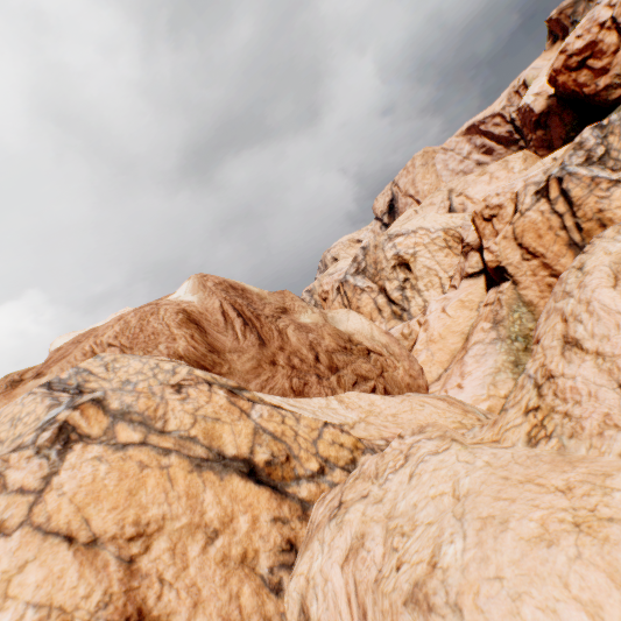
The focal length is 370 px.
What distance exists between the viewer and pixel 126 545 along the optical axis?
5.96 meters

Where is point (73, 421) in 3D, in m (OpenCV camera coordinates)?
(-4.49, 2.08, 7.33)

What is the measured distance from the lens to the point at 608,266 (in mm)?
5558

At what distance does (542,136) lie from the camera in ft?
194

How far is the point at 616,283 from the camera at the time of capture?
5.35 meters

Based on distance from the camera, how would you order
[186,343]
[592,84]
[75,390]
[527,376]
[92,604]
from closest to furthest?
1. [92,604]
2. [527,376]
3. [75,390]
4. [186,343]
5. [592,84]

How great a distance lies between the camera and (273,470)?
27.2 feet

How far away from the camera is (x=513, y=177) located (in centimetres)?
4904

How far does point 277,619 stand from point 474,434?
434 centimetres

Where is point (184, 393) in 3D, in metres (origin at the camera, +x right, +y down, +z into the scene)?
(-2.98, 1.93, 9.06)

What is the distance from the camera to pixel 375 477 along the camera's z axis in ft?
22.1

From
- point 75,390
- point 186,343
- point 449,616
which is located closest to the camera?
point 449,616

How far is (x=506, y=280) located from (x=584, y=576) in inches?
869

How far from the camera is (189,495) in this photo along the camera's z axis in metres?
7.03

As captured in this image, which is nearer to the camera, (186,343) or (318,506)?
(318,506)

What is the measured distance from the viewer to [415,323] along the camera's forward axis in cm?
2816

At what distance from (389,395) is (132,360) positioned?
1112 centimetres

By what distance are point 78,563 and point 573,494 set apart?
6.35 metres

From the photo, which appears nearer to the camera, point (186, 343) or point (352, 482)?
point (352, 482)

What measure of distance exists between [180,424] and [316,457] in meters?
3.23

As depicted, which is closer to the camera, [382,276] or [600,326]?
[600,326]

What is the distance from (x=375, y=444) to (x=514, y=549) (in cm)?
828

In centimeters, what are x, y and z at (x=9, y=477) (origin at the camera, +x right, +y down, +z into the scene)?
(-491, 270, 639)
